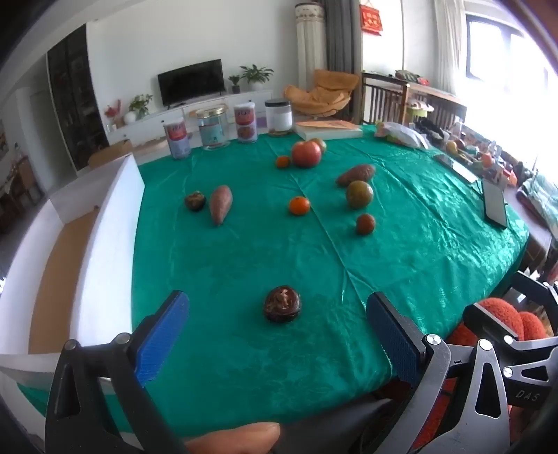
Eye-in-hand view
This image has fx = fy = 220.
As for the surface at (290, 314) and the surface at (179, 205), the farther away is the surface at (179, 205).
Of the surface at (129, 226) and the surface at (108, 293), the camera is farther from the surface at (129, 226).
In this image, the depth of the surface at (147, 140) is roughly 233.5 cm.
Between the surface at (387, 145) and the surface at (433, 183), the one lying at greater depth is the surface at (387, 145).
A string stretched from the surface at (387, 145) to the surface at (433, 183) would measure 22.9 cm.
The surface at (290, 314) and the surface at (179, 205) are 31.3 cm apart.
